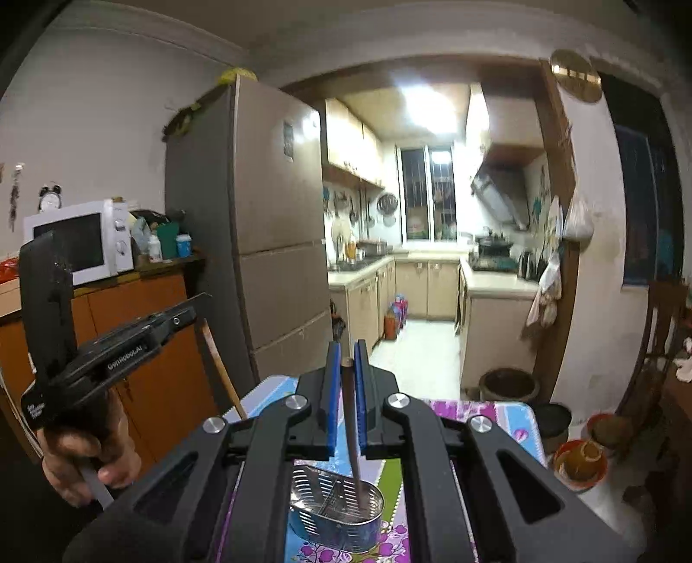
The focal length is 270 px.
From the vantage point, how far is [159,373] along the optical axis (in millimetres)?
772

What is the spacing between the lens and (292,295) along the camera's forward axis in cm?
111.9

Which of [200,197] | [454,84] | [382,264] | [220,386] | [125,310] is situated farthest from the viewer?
[382,264]

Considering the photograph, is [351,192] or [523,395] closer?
[523,395]

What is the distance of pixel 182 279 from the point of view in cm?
89.0

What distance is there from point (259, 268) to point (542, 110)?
1727 mm

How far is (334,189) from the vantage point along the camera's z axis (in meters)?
2.792

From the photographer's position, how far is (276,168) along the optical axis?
96.0 centimetres

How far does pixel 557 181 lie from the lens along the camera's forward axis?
102.3 centimetres

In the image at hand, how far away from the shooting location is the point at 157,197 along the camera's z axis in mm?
1036

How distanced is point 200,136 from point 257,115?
27.3 centimetres

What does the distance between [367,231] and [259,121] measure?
2.800m

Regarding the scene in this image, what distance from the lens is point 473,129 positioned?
1829mm

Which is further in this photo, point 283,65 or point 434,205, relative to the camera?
point 434,205

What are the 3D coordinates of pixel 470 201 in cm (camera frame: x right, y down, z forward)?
(156.8, -108.6, 303.2)

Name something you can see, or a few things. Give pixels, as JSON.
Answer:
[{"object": "red bowl", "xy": [579, 464]}, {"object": "darker chopstick", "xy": [353, 438]}]

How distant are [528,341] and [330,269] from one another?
177.3 cm

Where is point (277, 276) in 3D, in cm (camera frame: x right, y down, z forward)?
(-27.8, -4.1, 103.0)
